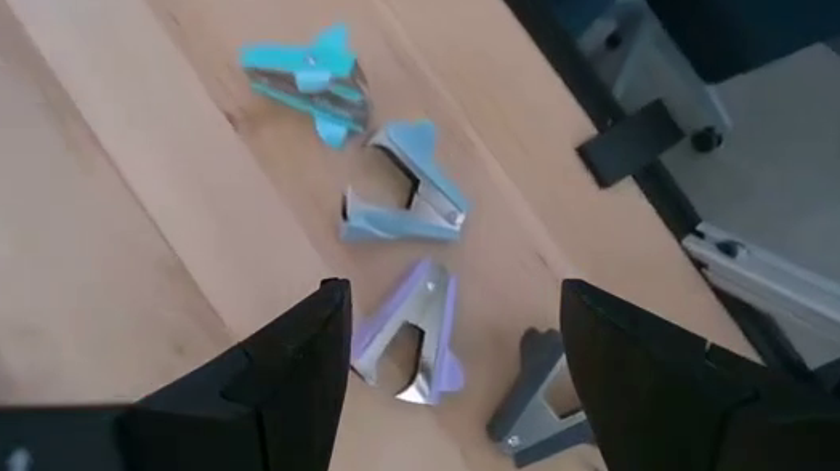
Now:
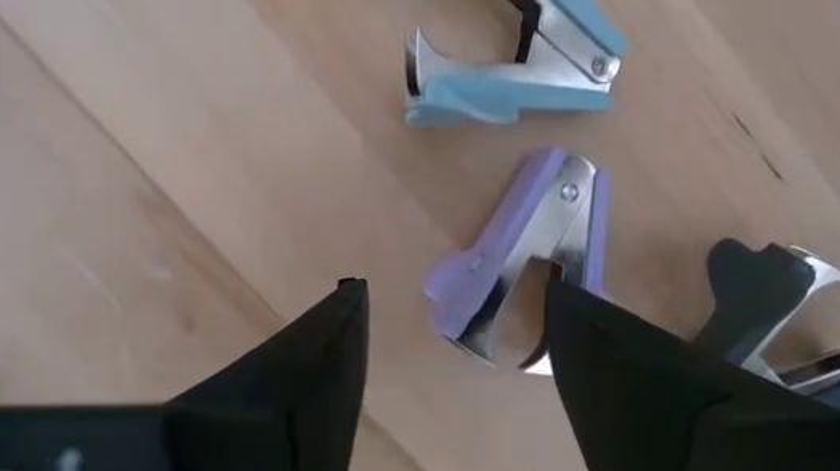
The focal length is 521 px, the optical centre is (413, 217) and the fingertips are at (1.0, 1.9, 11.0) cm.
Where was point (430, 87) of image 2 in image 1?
[354, 216]
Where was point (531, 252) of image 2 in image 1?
[405, 319]
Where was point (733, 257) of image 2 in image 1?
[531, 337]
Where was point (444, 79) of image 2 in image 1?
[363, 213]
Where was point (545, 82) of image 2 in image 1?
[422, 220]
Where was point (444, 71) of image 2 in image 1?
[363, 209]
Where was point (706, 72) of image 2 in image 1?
[519, 226]
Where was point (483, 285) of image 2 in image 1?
[374, 336]
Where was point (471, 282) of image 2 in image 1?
[367, 334]
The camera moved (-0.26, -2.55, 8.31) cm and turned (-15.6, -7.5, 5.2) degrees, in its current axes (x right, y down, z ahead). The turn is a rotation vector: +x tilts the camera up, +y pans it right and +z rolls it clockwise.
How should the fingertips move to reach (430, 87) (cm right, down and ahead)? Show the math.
Same point in image 1: (354, 216)
Lens distortion: small
With the camera's turn undone = (354, 216) rotated by (15.6, 7.5, -5.2) degrees = (415, 73)
Parallax in x = 415 − 430 = -15 px
Pixels from centre = 415 − 413 = 2 px
Depth = (focal length × move right − pixels from centre × move ahead) ÷ parallax = (521 × (-0.26) − 2 × 8.31) ÷ (-15) = (-135.46 − 16.62) ÷ (-15) = -152.08 ÷ (-15) = 10.1 cm
Right of the camera = (x − centre x) × depth ÷ focal length = (430 − 413) × 10.1 ÷ 521 = 0.3 cm
Down from the camera = (y − centre y) × depth ÷ focal length = (87 − 217) × 10.1 ÷ 521 = -2.5 cm
From the fingertips = (right, down, depth) − fingertips = (0.3, -2.5, 10.1) − (1.0, 1.9, 11.0) = (-0.7, -4.4, -0.9) cm
Between the fingers? no
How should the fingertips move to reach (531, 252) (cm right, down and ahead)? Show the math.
Same point in image 1: (405, 319)
Lens distortion: small
With the camera's turn undone = (405, 319) rotated by (15.6, 7.5, -5.2) degrees = (476, 173)
Parallax in y = 173 − 252 = -79 px
Pixels from centre = 173 − 217 = -44 px
Depth = (focal length × move down − pixels from centre × move ahead) ÷ parallax = (521 × (-2.55) − (-44) × 8.31) ÷ (-79) = (-1328.55 − (-365.64)) ÷ (-79) = -962.91 ÷ (-79) = 12.2 cm
Right of the camera = (x − centre x) × depth ÷ focal length = (531 − 413) × 12.2 ÷ 521 = 2.8 cm
Down from the camera = (y − centre y) × depth ÷ focal length = (252 − 217) × 12.2 ÷ 521 = 0.8 cm
From the fingertips = (right, down, depth) − fingertips = (2.8, 0.8, 12.2) − (1.0, 1.9, 11.0) = (1.8, -1.1, 1.2) cm
Between the fingers? no
